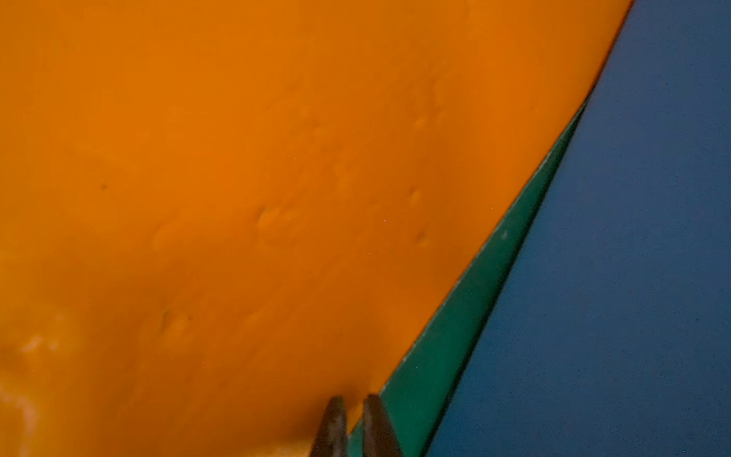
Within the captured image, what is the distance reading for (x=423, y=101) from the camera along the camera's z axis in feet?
0.345

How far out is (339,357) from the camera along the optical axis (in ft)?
0.327

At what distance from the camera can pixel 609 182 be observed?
0.474 ft

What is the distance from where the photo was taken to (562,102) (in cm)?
14.7

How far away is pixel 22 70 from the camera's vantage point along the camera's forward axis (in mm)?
56

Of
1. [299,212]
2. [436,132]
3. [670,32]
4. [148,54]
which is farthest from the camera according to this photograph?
[670,32]

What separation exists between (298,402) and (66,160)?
73 millimetres

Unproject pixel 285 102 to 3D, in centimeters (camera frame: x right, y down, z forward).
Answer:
(-1.9, -2.9, 8.2)

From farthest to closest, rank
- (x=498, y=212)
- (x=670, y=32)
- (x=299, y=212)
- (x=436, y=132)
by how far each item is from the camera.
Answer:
(x=670, y=32)
(x=498, y=212)
(x=436, y=132)
(x=299, y=212)

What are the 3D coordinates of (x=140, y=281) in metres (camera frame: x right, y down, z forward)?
(-0.046, 0.010, 0.070)

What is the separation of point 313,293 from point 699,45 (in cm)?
19.0

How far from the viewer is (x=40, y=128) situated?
58 mm

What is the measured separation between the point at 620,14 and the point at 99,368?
0.761 feet

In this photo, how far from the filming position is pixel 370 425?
0.268 feet

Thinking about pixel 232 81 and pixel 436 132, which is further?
pixel 436 132

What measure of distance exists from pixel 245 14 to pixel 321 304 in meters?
0.068

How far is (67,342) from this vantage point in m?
0.065

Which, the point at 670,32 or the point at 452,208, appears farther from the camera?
the point at 670,32

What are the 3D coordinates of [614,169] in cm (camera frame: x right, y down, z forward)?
(10.4, -2.3, 14.5)

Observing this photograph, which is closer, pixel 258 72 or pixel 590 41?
pixel 258 72

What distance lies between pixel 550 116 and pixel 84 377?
0.168 metres

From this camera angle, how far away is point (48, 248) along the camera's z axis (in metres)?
0.062

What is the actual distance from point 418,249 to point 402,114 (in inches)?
1.56
